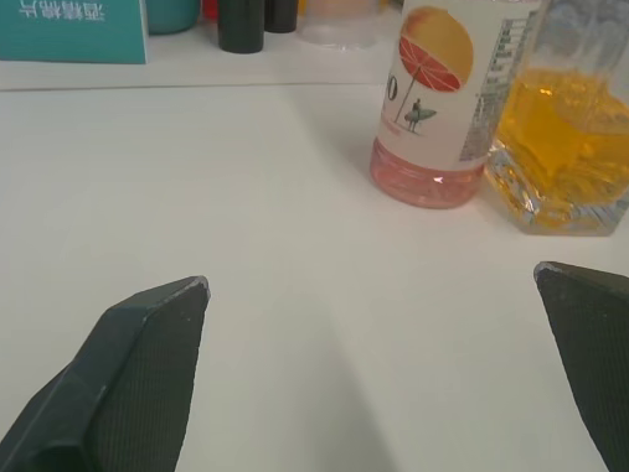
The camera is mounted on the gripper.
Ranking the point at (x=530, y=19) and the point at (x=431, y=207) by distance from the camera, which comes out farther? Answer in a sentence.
Of the point at (x=530, y=19) and the point at (x=431, y=207), the one with the larger depth is the point at (x=431, y=207).

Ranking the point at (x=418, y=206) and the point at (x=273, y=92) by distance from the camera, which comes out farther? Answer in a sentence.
Of the point at (x=418, y=206) and the point at (x=273, y=92), the one with the larger depth is the point at (x=273, y=92).

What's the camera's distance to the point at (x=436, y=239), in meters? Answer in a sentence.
The point at (x=436, y=239) is at a depth of 0.233 meters.

